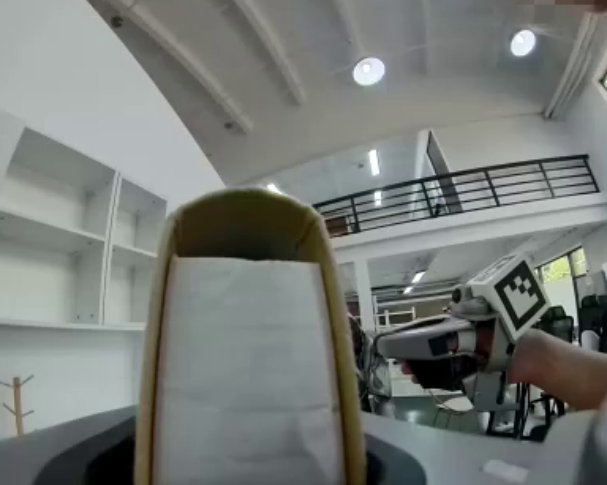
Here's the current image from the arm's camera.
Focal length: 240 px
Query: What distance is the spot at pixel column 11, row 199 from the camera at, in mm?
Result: 464 mm
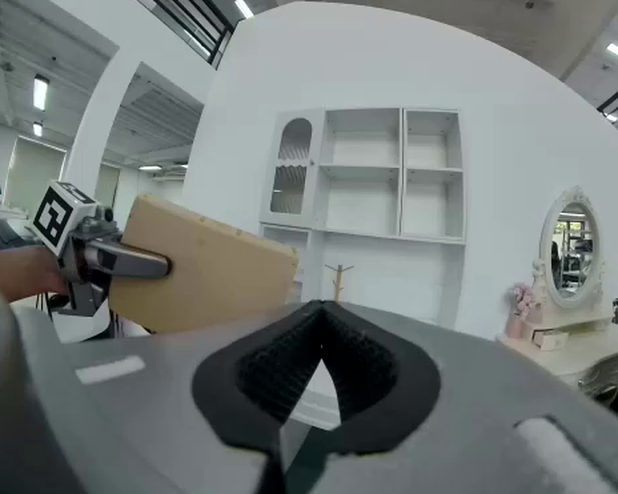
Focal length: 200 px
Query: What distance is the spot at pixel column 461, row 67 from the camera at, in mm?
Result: 755 mm
